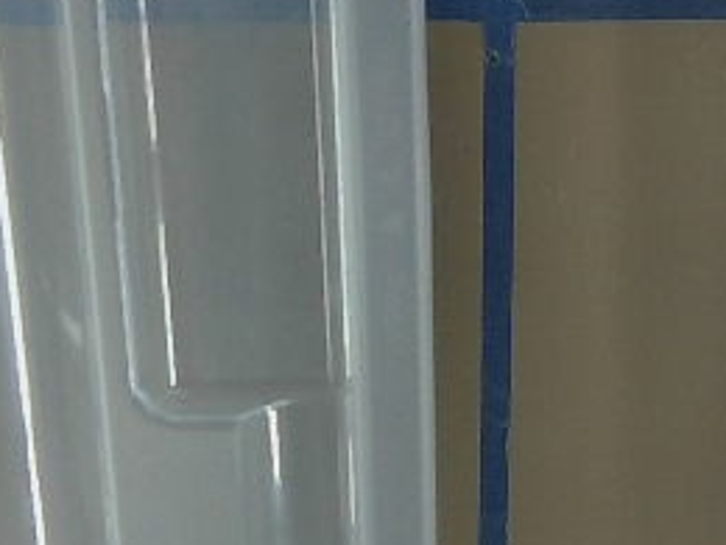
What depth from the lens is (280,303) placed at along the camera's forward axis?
43.1 cm

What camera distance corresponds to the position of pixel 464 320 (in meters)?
0.431

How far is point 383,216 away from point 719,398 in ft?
0.814

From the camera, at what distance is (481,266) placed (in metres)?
0.425

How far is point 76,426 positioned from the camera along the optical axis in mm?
446

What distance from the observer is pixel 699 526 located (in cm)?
45.4

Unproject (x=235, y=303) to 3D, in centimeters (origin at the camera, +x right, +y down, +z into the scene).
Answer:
(-4.2, 1.0, 43.1)

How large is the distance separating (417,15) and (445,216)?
0.204 m

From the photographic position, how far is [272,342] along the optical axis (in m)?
0.435

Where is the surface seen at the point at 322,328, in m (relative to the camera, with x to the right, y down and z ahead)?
(-0.013, 0.018, 0.434)

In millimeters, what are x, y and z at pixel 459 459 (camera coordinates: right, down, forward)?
(33, 64, 448)

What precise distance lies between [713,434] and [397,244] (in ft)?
0.821

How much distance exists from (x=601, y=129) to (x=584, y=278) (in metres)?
0.050

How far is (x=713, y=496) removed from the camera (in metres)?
0.450

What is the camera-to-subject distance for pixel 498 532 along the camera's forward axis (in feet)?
1.495

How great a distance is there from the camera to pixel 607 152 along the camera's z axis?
1.353 feet
